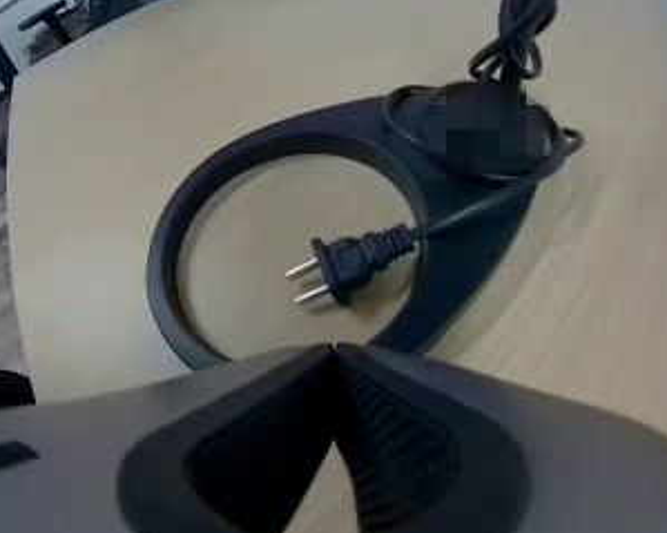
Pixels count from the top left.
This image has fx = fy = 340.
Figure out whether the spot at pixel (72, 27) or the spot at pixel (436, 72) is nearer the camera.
the spot at pixel (436, 72)
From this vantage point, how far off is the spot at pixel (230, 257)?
6 inches
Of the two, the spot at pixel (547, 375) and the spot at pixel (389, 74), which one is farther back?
the spot at pixel (389, 74)
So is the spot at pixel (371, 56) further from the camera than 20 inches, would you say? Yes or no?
no
